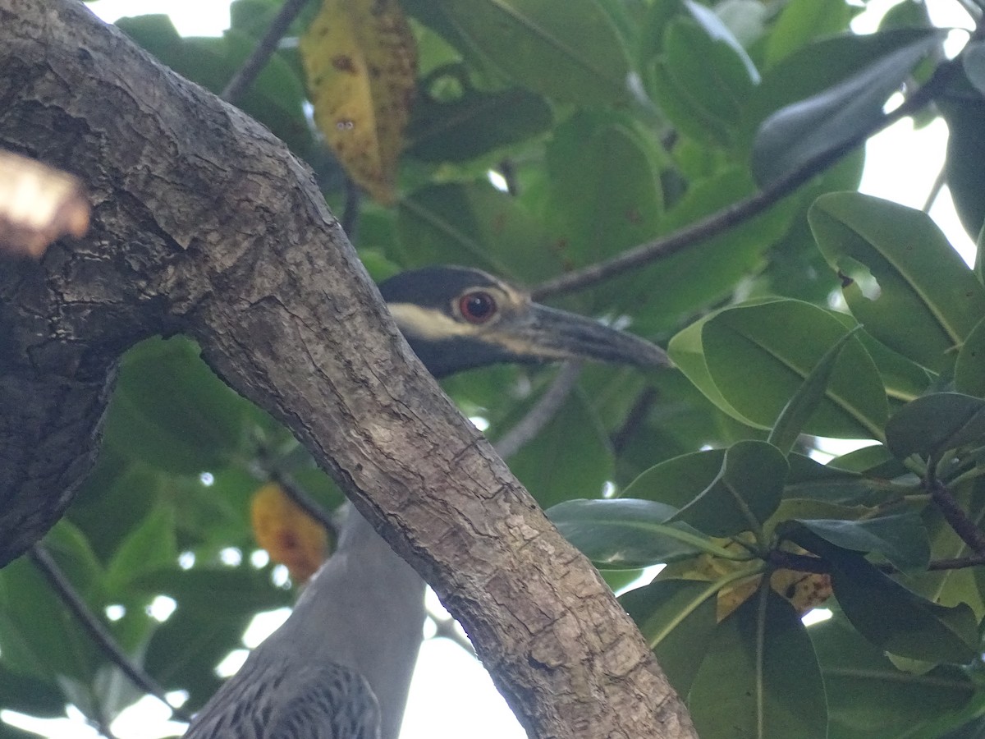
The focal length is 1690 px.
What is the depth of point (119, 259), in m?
0.582
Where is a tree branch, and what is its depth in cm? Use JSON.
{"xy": [98, 629], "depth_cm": 81.9}
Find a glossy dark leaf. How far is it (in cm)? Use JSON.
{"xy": [833, 113], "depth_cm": 73.0}
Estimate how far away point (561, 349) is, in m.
0.903
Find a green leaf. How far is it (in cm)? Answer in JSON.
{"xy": [779, 366], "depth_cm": 62.3}
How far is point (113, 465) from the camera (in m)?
0.901
